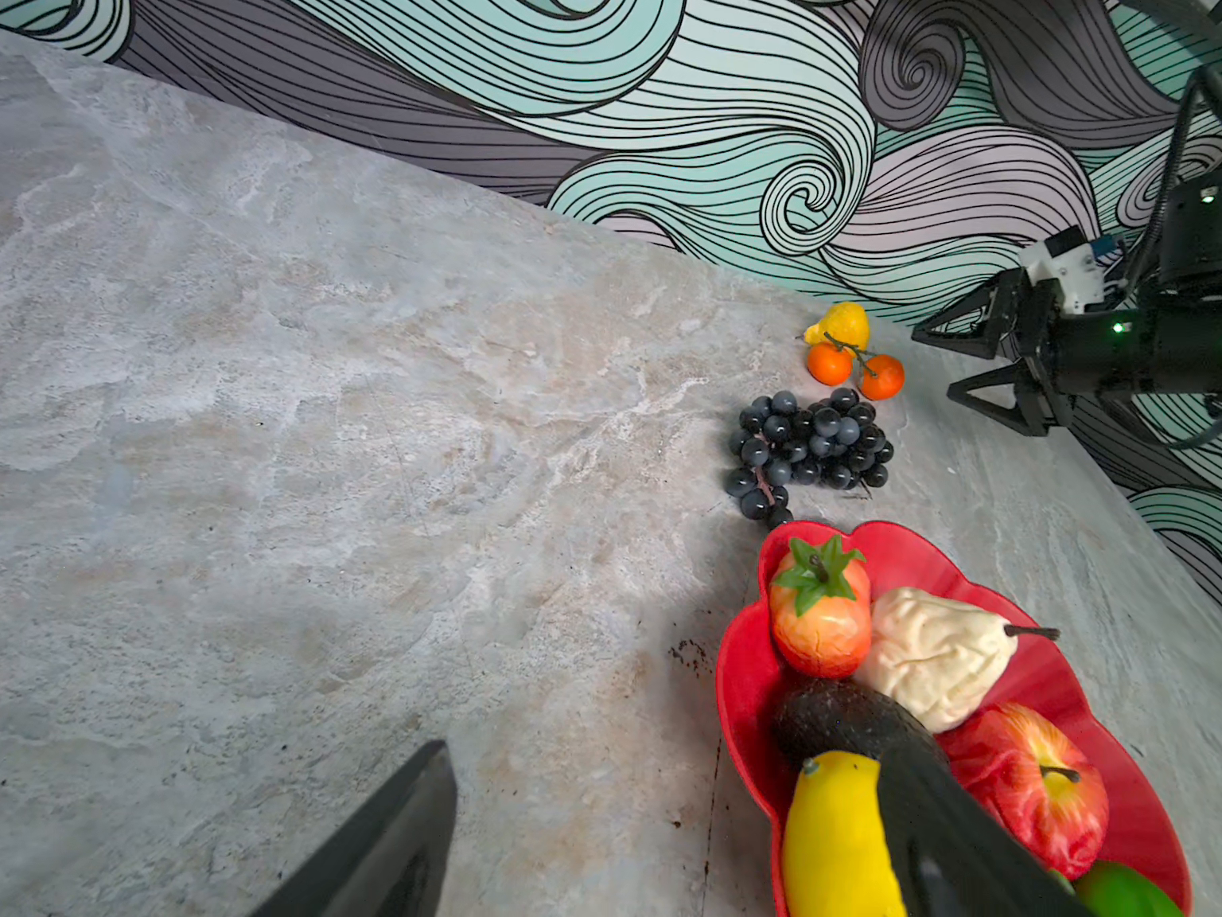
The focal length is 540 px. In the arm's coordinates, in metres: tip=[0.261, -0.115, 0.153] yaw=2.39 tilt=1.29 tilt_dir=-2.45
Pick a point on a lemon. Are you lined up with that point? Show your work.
Lemon: at (839, 879)
Going straight down, the gripper lands at: (501, 896)
Offset right in the picture ≈ 0.095 m
Offset up in the picture ≈ 0.000 m
Picture right, in the arm's axes = (cos(yaw), sin(yaw)) = (cos(2.39), sin(2.39)) = (-0.731, 0.683)
Picture up, in the arm's axes = (-sin(yaw), cos(yaw)) = (-0.683, -0.731)
Move = offset right * picture right + offset up * picture up = 0.095 * (-0.731, 0.683) + 0.000 * (-0.683, -0.731) = (-0.069, 0.065) m
New position = tip + move = (0.261, -0.115) + (-0.069, 0.065) = (0.192, -0.050) m
Distance to move = sqrt((-0.069)^2 + 0.065^2) = 0.095 m
Lined up (within 0.02 m)? 0.095 >= 0.02, so no
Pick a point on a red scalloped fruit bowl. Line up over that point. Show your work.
Red scalloped fruit bowl: at (1041, 683)
Going straight down, the gripper lands at: (501, 896)
Offset right in the picture ≈ 0.291 m
Offset up in the picture ≈ 0.103 m
Picture right, in the arm's axes = (cos(yaw), sin(yaw)) = (cos(2.39), sin(2.39)) = (-0.731, 0.683)
Picture up, in the arm's axes = (-sin(yaw), cos(yaw)) = (-0.683, -0.731)
Move = offset right * picture right + offset up * picture up = 0.291 * (-0.731, 0.683) + 0.103 * (-0.683, -0.731) = (-0.283, 0.123) m
New position = tip + move = (0.261, -0.115) + (-0.283, 0.123) = (-0.022, 0.008) m
Distance to move = sqrt((-0.283)^2 + 0.123^2) = 0.309 m
Lined up before the move (within 0.02 m)? 0.309 >= 0.02, so no
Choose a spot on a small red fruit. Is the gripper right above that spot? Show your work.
Small red fruit: at (1014, 759)
Going straight down, the gripper lands at: (501, 896)
Offset right in the picture ≈ 0.207 m
Offset up in the picture ≈ 0.047 m
Picture right, in the arm's axes = (cos(yaw), sin(yaw)) = (cos(2.39), sin(2.39)) = (-0.731, 0.683)
Picture up, in the arm's axes = (-sin(yaw), cos(yaw)) = (-0.683, -0.731)
Move = offset right * picture right + offset up * picture up = 0.207 * (-0.731, 0.683) + 0.047 * (-0.683, -0.731) = (-0.183, 0.107) m
New position = tip + move = (0.261, -0.115) + (-0.183, 0.107) = (0.078, -0.008) m
Distance to move = sqrt((-0.183)^2 + 0.107^2) = 0.212 m
Lined up (within 0.02 m)? 0.212 >= 0.02, so no
